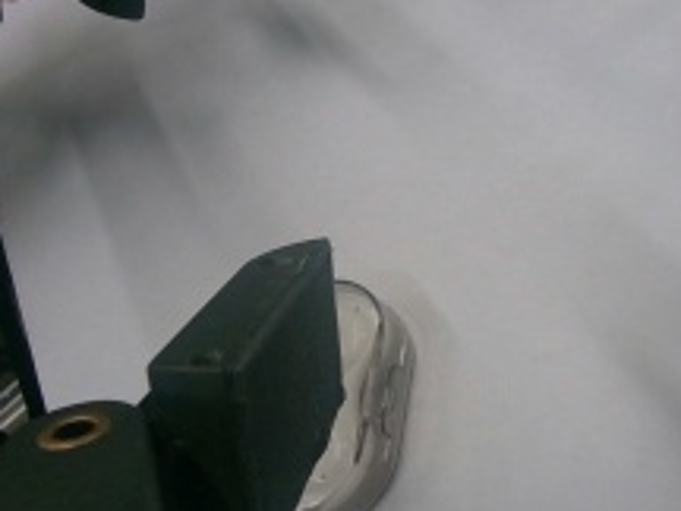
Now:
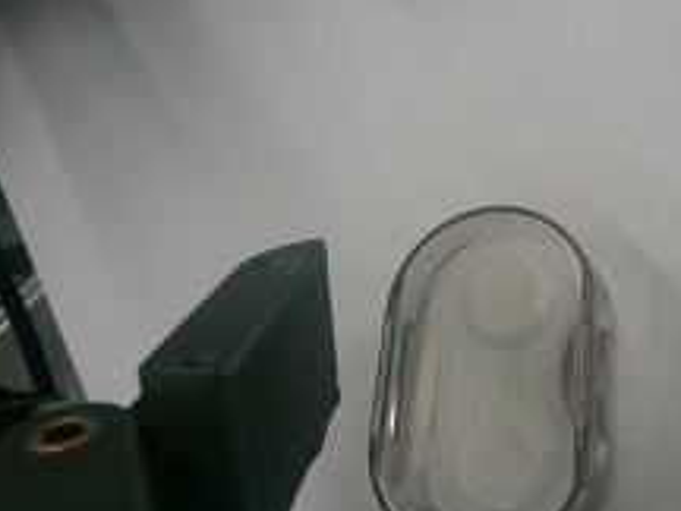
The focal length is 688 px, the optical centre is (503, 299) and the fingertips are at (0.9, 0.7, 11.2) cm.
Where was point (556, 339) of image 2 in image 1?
[360, 367]
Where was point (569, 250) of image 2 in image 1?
[372, 310]
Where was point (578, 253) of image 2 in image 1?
[382, 311]
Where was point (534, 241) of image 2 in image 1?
[354, 302]
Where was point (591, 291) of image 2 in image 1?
[381, 338]
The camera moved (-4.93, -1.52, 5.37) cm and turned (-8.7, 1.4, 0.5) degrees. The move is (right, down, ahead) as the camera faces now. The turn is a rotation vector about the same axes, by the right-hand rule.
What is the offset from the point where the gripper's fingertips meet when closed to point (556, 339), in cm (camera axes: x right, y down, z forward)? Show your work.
Same point in image 1: (360, 367)
Lens distortion: small
With the camera's turn undone = (360, 367) rotated by (8.7, -1.4, -0.5) degrees = (343, 264)
Disparity in x = 343 − 556 = -213 px
Pixels from centre = 343 − 503 = -160 px
Depth = (focal length × move right − pixels from centre × move ahead) / disparity = (688 × (-4.93) − (-160) × 5.37) / (-213) = (-3391.84 − (-859.2)) / (-213) = -2532.64 / (-213) = 11.9 cm
Right of the camera = (x − centre x) × depth / focal length = (556 − 503) × 11.9 / 688 = 0.9 cm
Down from the camera = (y − centre y) × depth / focal length = (339 − 299) × 11.9 / 688 = 0.7 cm
From the fingertips = (right, down, depth) − fingertips = (0.9, 0.7, 11.9) − (0.9, 0.7, 11.2) = (0.0, 0.0, 0.7) cm
Between the fingers? maybe
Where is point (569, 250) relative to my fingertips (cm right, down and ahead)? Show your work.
Same point in image 1: (372, 310)
Lens distortion: small
With the camera's turn undone = (372, 310) rotated by (8.7, -1.4, -0.5) degrees = (353, 206)
Disparity in x = 353 − 569 = -216 px
Pixels from centre = 353 − 503 = -150 px
Depth = (focal length × move right − pixels from centre × move ahead) / disparity = (688 × (-4.93) − (-150) × 5.37) / (-216) = (-3391.84 − (-805.5)) / (-216) = -2586.34 / (-216) = 12.0 cm
Right of the camera = (x − centre x) × depth / focal length = (569 − 503) × 12.0 / 688 = 1.2 cm
Down from the camera = (y − centre y) × depth / focal length = (250 − 299) × 12.0 / 688 = -0.9 cm
From the fingertips = (right, down, depth) − fingertips = (1.2, -0.9, 12.0) − (0.9, 0.7, 11.2) = (0.3, -1.6, 0.8) cm
Between the fingers? maybe
